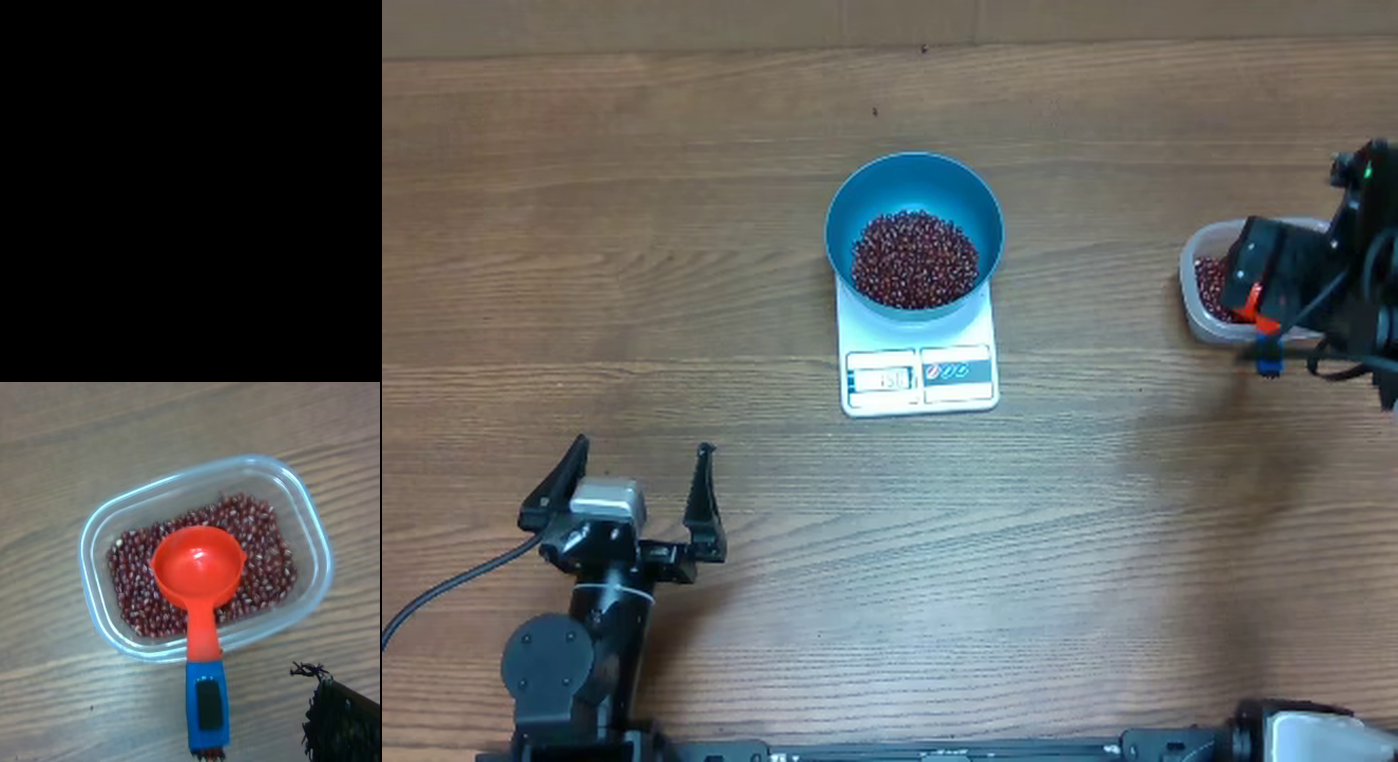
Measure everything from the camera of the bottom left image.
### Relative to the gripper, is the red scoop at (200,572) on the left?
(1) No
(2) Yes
(1) No

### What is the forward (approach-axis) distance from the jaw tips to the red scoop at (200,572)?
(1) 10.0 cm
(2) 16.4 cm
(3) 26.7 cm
(2) 16.4 cm

